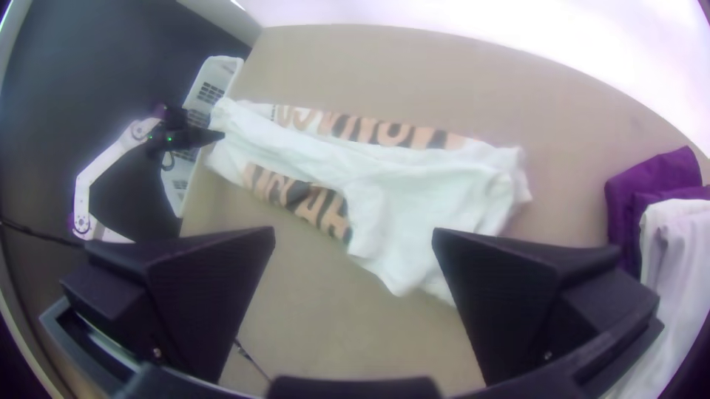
Work out how far point (x=271, y=380) is from the camera's viewpoint. (in m)
=> 0.383
Quick one: point (x=273, y=103) nearer the lens than point (x=262, y=283)?
=> nope
Say whether point (x=215, y=64) is located less than 0.4 m from the camera that shot this.
=> nope
Which is farther from the spot the photo was taken from, point (x=475, y=295) or point (x=293, y=295)?
=> point (x=293, y=295)
How much distance separates the camera from point (x=201, y=140)? (in m)
=> 0.500
How far apart are point (x=201, y=140) and point (x=273, y=103) in real space, point to point? (in m)
=> 0.188
How far off is point (x=475, y=295) from point (x=262, y=283)? (in m)
=> 0.469
